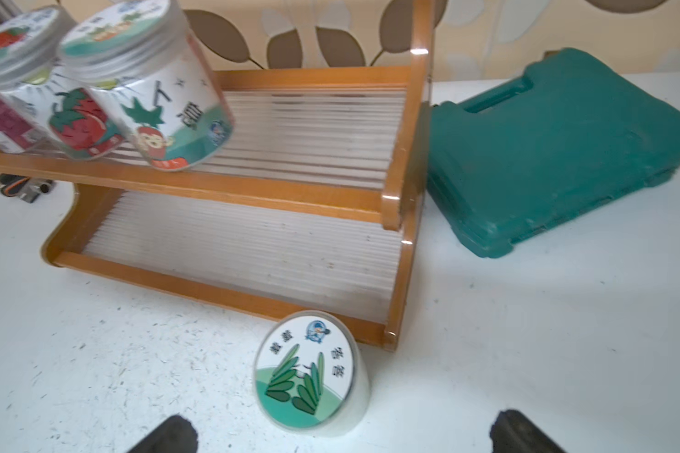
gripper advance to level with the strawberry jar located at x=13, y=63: 7.7 inches
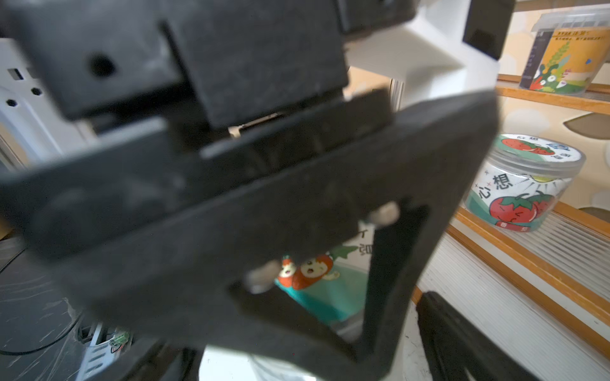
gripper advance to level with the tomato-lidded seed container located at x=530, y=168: 5.6 inches
